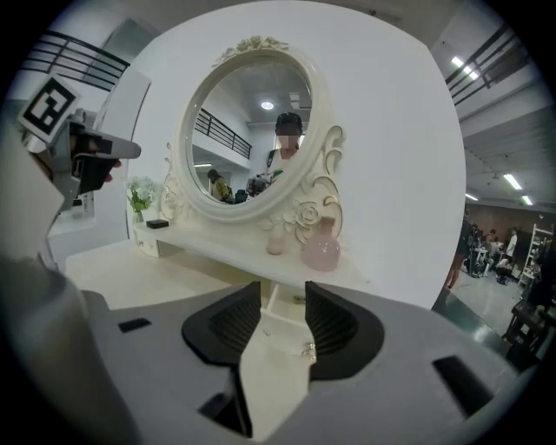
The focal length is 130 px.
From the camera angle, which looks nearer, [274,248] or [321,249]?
[321,249]

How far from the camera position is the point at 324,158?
288 millimetres

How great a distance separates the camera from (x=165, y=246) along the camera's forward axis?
350mm

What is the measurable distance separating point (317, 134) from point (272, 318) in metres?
0.414

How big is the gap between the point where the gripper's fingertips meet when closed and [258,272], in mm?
133

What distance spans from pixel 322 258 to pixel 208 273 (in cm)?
30.9

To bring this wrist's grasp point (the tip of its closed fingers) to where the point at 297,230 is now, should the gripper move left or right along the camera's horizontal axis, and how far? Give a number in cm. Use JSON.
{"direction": "right", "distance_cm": 5.4}

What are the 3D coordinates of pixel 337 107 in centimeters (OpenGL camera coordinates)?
(15.4, 29.8, -26.7)

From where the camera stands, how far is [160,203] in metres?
0.449

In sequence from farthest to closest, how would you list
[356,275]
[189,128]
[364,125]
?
[189,128] → [364,125] → [356,275]

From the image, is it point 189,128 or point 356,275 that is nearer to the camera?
point 356,275

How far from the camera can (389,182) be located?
27.8 cm

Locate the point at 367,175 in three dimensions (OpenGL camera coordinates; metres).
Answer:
(0.221, 0.112, -0.285)

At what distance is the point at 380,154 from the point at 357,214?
6.86 inches

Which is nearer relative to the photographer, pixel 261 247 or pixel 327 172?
pixel 327 172

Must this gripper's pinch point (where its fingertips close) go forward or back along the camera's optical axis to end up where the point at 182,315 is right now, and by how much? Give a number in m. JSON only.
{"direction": "back", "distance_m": 0.055}

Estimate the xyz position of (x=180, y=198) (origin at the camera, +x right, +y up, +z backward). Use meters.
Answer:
(-0.363, 0.077, -0.411)

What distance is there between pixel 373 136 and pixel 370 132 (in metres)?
0.015

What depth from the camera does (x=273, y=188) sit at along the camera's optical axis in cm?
32.0

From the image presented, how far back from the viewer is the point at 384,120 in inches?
9.90

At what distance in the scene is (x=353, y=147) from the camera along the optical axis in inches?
11.00

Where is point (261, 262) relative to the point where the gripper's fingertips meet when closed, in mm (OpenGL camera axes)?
(-31, -34, -154)

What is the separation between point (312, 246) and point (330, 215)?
9.4cm

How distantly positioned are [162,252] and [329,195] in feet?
1.762

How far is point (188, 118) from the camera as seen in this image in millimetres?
373

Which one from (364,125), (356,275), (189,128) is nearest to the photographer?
(356,275)

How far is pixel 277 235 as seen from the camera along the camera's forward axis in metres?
0.303
